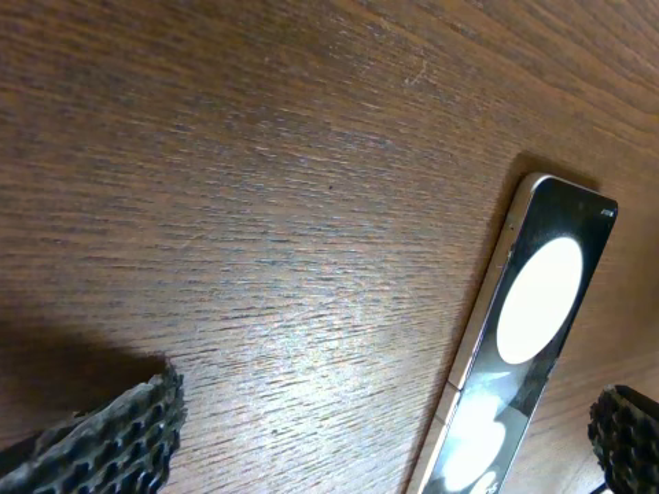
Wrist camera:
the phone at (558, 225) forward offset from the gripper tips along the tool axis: 8.1 cm
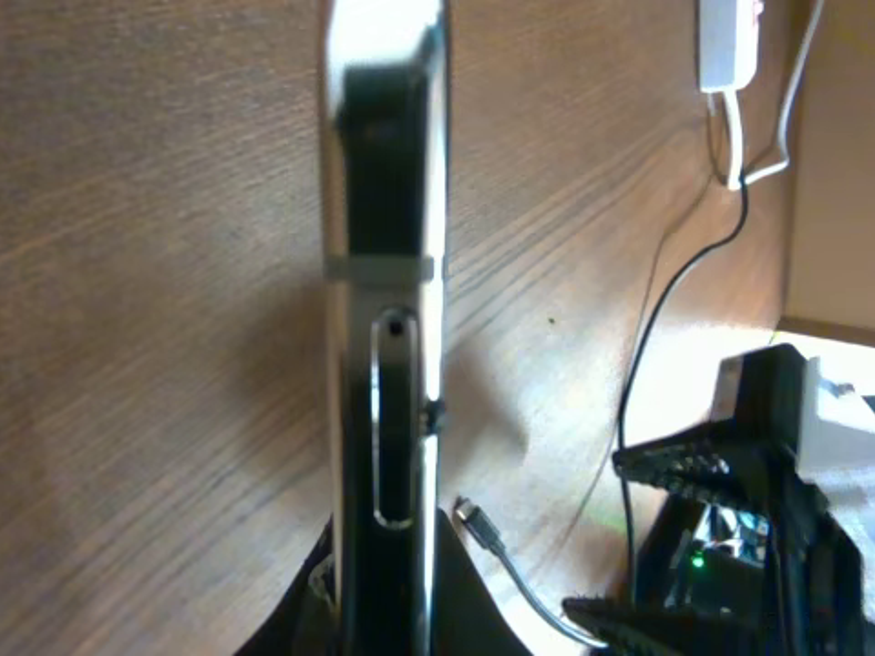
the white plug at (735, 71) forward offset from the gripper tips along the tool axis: 37.6 cm
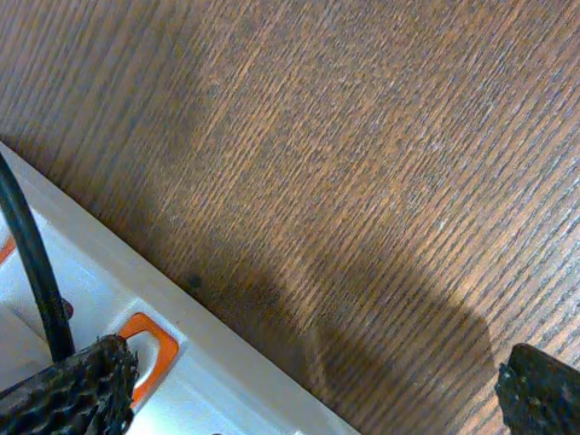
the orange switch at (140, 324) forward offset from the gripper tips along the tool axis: 1.2 cm
